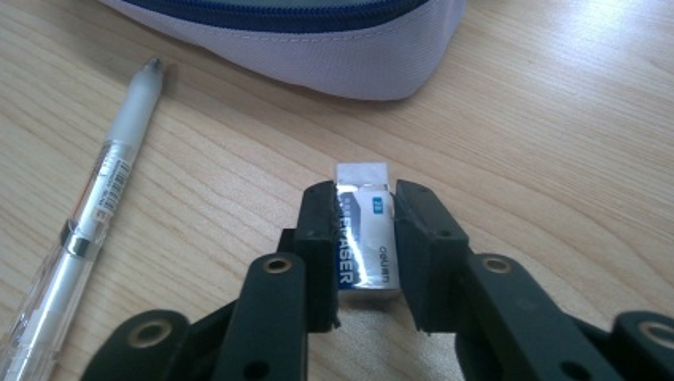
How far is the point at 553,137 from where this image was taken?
135mm

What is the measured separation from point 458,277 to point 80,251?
0.351 feet

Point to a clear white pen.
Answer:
(96,215)

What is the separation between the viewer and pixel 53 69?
16.2cm

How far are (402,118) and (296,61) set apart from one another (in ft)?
0.16

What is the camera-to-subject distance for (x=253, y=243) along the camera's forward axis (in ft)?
0.37

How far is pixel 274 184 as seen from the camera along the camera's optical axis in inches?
4.93

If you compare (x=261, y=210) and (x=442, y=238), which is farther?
(x=261, y=210)

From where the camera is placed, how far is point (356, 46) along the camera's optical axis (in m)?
0.11

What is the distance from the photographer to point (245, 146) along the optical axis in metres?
0.14

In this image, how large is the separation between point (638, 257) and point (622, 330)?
0.08 meters

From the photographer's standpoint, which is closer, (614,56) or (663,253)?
(663,253)

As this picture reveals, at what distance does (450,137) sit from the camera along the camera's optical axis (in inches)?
5.34

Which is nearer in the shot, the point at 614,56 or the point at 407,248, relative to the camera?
the point at 407,248

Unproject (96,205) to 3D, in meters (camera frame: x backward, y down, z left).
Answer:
(-0.111, 0.005, 0.078)

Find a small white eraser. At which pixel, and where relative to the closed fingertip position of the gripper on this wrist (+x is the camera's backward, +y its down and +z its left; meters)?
[364, 245], offset (0.027, 0.007, 0.002)

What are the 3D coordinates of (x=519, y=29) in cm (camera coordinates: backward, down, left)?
(-17.1, -8.0, -9.1)

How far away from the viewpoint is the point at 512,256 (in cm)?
11.0

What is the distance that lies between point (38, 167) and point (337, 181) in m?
0.12
